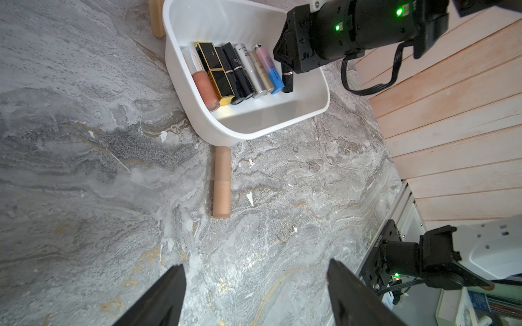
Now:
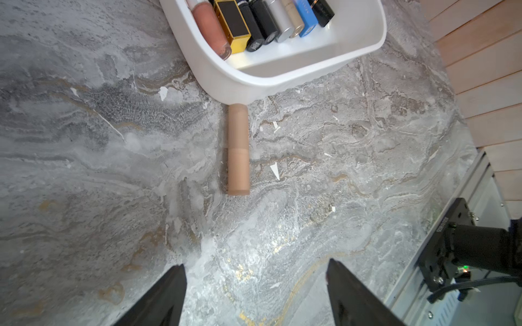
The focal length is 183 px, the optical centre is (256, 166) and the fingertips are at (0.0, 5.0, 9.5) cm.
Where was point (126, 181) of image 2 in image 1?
[129, 208]
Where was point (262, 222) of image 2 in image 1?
[239, 241]
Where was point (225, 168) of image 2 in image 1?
[211, 196]
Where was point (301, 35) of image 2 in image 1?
[272, 93]
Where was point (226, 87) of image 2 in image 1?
[217, 136]
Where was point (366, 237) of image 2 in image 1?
[321, 252]
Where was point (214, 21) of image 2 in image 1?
[208, 84]
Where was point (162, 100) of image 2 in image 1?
[162, 142]
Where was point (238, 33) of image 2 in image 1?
[225, 94]
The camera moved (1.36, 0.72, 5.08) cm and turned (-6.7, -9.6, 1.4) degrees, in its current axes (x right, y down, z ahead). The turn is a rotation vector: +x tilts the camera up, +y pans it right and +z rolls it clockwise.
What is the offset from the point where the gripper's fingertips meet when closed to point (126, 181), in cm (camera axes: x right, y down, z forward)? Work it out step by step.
Match in image 1: (129, 208)
Lens distortion: small
Corrected for the turn = (129, 208) rotated by (6.7, 9.6, -1.4) degrees = (173, 186)
Parallax in x = 173 - 126 = 47 px
Pixels from centre = 173 - 256 = -83 px
Depth = (focal length * move right - pixels from centre * move ahead) / parallax = (183 * 1.36 - (-83) * 5.08) / 47 = (248.88 - (-421.64)) / 47 = 670.52 / 47 = 14.3 cm
Right of the camera = (x - centre x) * depth / focal length = (126 - 256) * 14.3 / 183 = -10.2 cm
Down from the camera = (y - centre y) * depth / focal length = (181 - 166) * 14.3 / 183 = 1.2 cm
From the fingertips = (right, down, depth) - fingertips = (-10.2, 1.2, 14.3) - (0.0, 5.0, 9.5) = (-10.2, -3.8, 4.8) cm
Is that point where the fingertips would close? no
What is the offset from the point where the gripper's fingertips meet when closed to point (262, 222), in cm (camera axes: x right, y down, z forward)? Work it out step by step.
Match in image 1: (239, 241)
Lens distortion: small
Corrected for the turn = (239, 241) rotated by (6.7, 9.6, -1.4) degrees = (271, 217)
Parallax in x = 271 - 262 = 9 px, too small to triangulate
Estimated depth: about 18.7 cm
Right of the camera: about 0.6 cm
Down from the camera: about 5.3 cm
From the fingertips = (right, down, depth) - fingertips = (0.6, 5.3, 18.7) - (0.0, 5.0, 9.5) = (0.6, 0.3, 9.2) cm
Is that point where the fingertips would close? no
